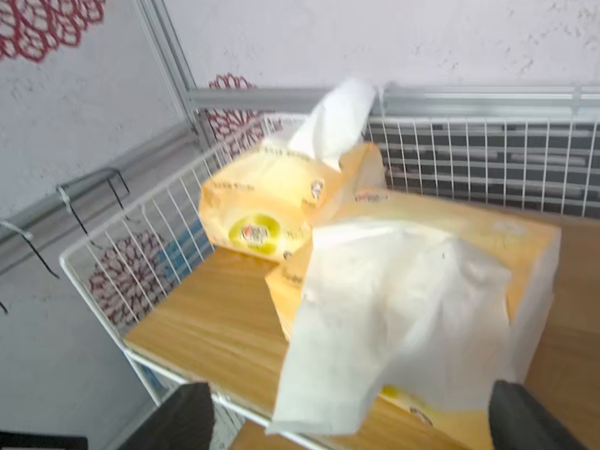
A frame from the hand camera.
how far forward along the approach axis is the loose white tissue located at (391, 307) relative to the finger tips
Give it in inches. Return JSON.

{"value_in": 2.3}

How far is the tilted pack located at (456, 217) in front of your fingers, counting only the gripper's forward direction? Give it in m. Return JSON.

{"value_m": 0.108}

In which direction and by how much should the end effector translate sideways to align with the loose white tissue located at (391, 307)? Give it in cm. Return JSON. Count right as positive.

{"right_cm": 1.7}

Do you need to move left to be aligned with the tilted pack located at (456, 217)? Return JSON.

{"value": false}

